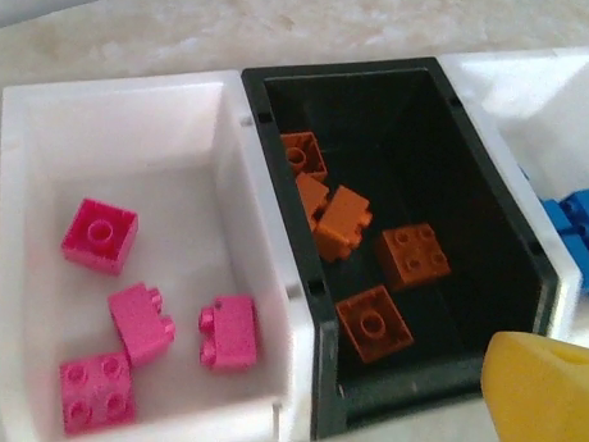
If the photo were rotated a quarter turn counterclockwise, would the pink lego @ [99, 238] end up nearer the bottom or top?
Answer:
Bottom
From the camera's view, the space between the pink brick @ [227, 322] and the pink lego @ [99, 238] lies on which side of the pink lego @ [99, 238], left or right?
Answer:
Right
